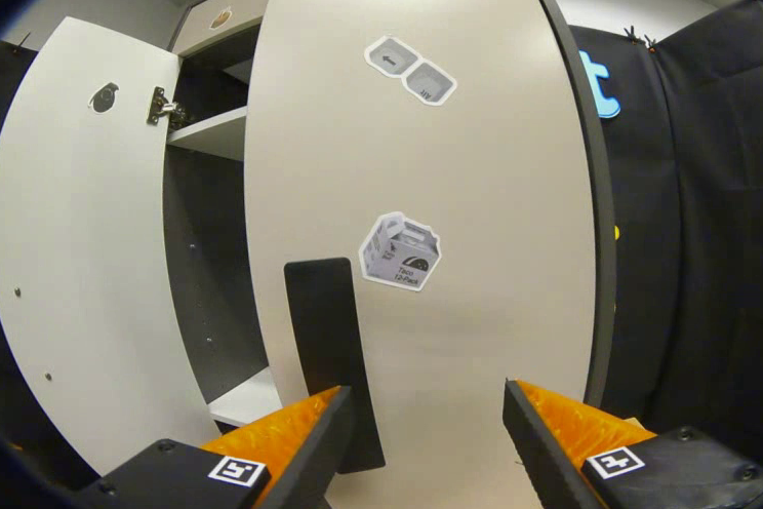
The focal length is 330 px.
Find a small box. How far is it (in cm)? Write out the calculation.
Location: (399, 250)
Edge pixels: (367, 237), (431, 271)
Apparent span = √((431 − 367)² + (271 − 237)²) = 72 px
Real span ≈ 5.5 cm
Distance from the camera = focal length × real span / apparent span = 330 × 5.5 / 72 = 25.2 cm
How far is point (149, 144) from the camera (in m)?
0.300
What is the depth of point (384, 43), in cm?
23.1
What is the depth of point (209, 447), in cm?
7.5
